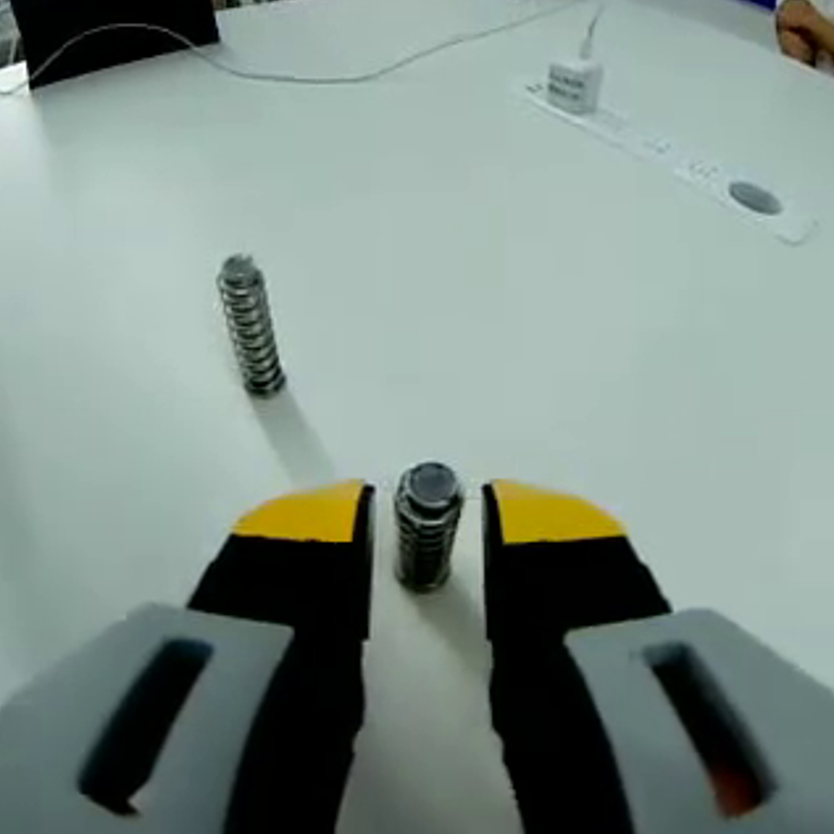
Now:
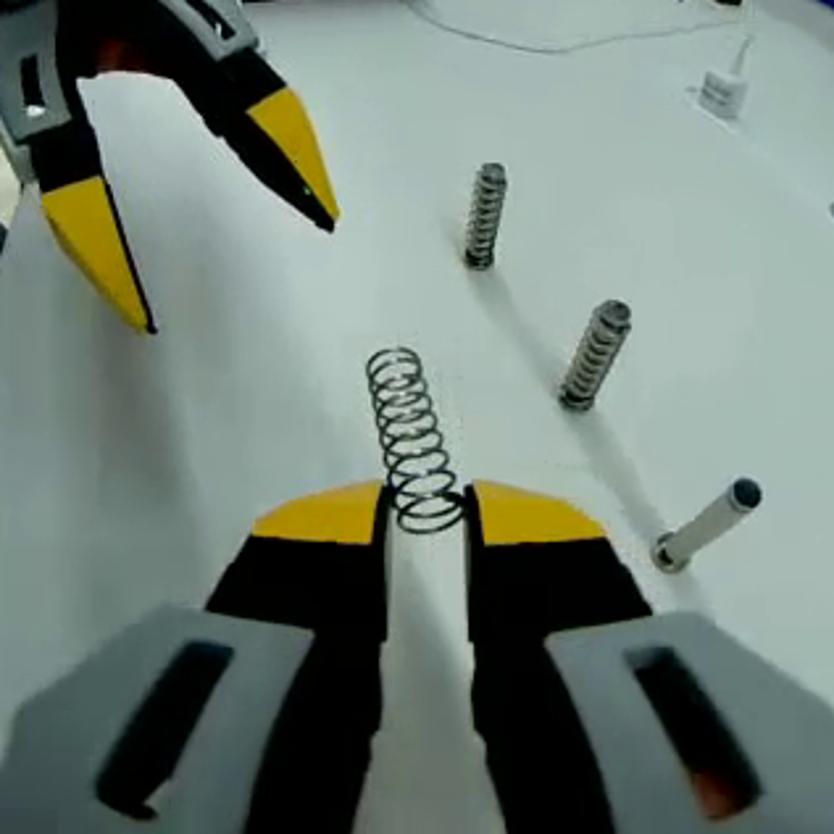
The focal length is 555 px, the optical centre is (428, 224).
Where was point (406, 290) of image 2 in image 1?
[174, 443]
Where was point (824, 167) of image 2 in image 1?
[712, 146]
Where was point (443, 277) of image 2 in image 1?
[221, 414]
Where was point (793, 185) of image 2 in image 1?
[677, 175]
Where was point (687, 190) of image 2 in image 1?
[545, 214]
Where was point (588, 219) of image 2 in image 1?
[414, 286]
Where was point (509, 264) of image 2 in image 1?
[308, 377]
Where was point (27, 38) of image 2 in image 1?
moved
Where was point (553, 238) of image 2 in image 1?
[369, 324]
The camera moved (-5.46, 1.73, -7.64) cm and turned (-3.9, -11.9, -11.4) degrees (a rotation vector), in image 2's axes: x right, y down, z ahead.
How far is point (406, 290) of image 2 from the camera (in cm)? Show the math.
Match in image 1: (174, 443)
Lens distortion: too large to triangulate
Depth: about 27.0 cm
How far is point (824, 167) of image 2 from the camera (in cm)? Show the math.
Match in image 1: (712, 146)
Lens distortion: too large to triangulate
Depth: about 42.2 cm
